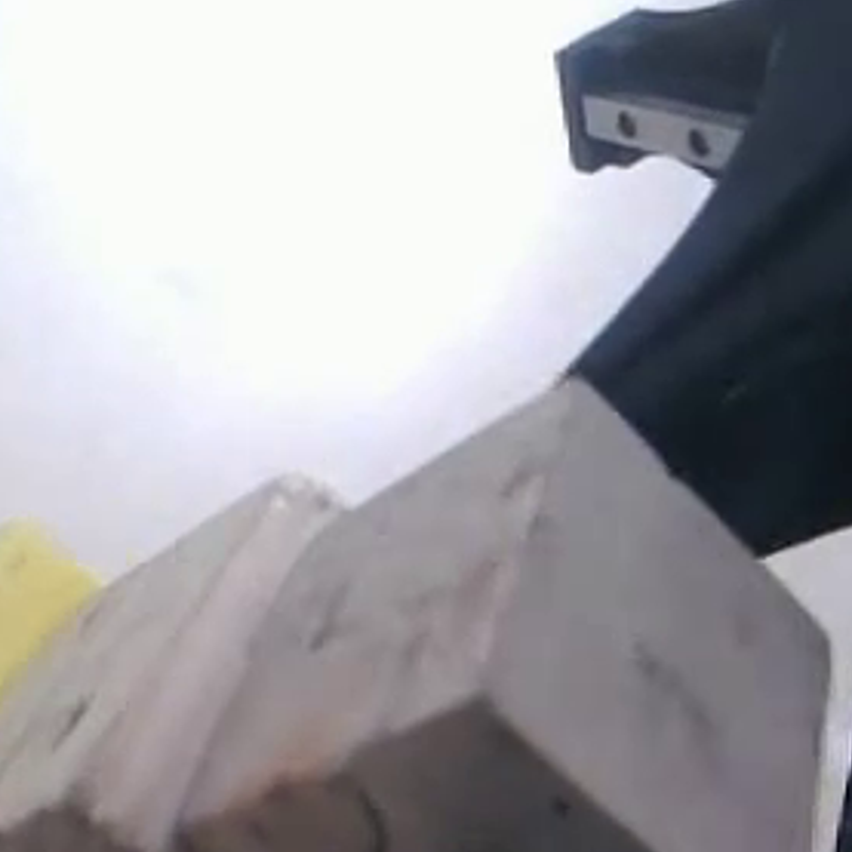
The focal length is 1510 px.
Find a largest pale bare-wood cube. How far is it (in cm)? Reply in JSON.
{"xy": [527, 672], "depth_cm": 11.3}
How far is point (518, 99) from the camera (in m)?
0.580
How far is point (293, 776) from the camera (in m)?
0.122
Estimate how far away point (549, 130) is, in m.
0.588
